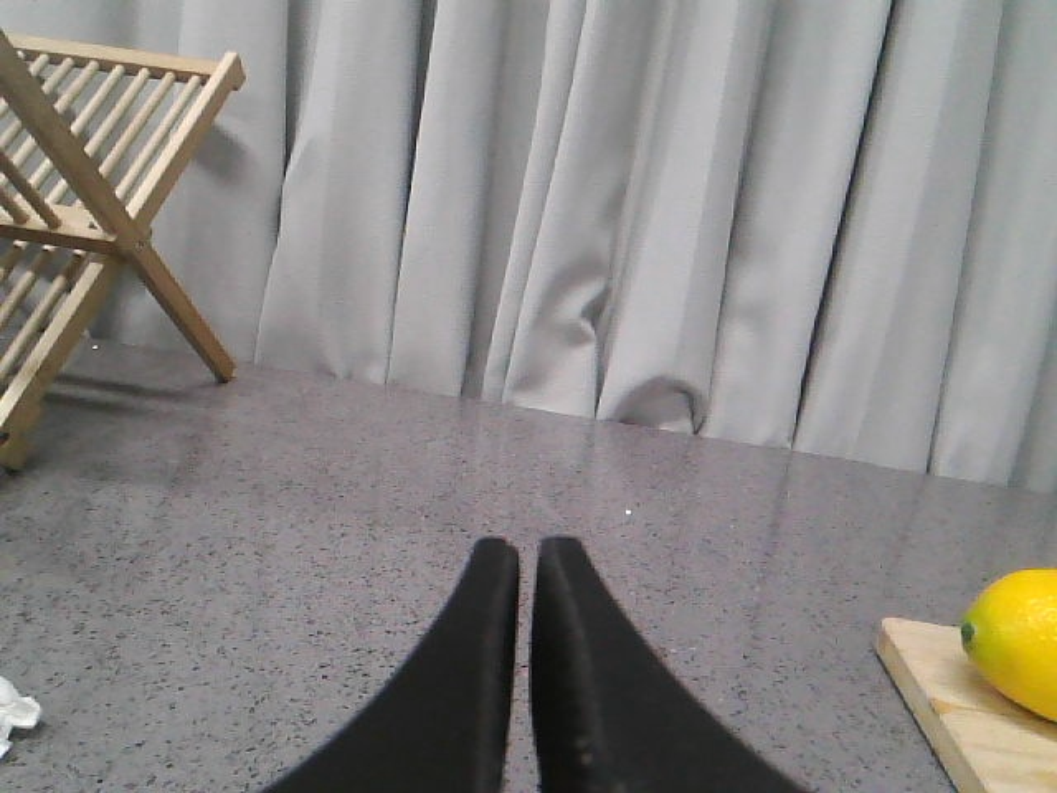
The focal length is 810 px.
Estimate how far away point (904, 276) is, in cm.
68.5
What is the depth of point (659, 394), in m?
0.737
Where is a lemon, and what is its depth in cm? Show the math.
Location: (1011, 623)
Edges: (1009, 575), (1009, 696)
Span in the image = 696 - 575 = 121 px
Actual span ≈ 5.0 cm
Distance = focal length · actual span / span in the image = 810 · 5.0 / 121 = 33.5 cm
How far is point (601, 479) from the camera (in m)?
0.607
